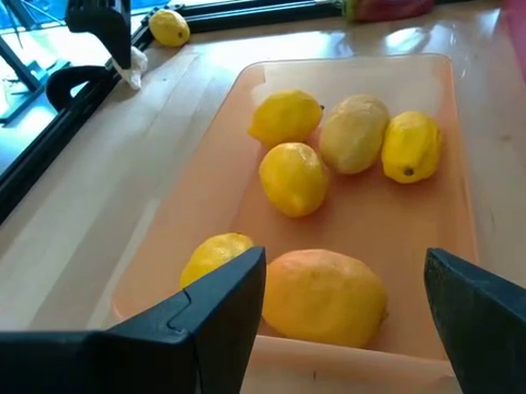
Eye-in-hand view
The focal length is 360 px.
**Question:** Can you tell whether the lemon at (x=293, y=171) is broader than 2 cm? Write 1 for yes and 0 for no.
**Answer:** 1

